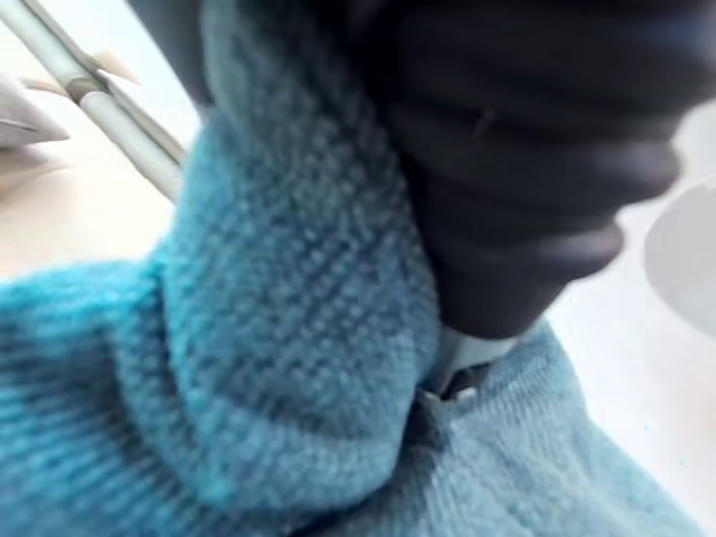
1. How far from the camera would you say the teal knitted cushion at column 281, row 337 is? In mm, please.
51 mm
2. Estimate how far pixel column 207, row 162 lies from pixel column 402, row 43 in the physical scene. In mm, please.
32 mm
3. In three-dimensional space, how far apart are pixel column 147, row 152 and the teal knitted cushion at column 281, row 337? In mm, please.
447 mm
